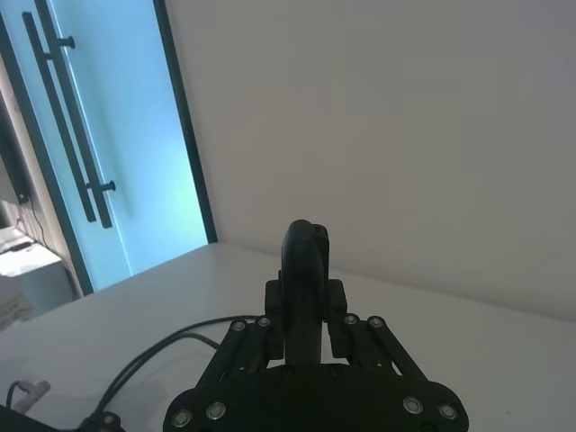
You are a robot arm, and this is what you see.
Need depth of point (330, 100) from the camera. Report lengths in m.
=> 0.519
distance from camera to point (436, 74)? Report lengths in m.
=> 0.413
What's the distance from my viewpoint to point (262, 172)? Report lengths in m.
=> 0.666
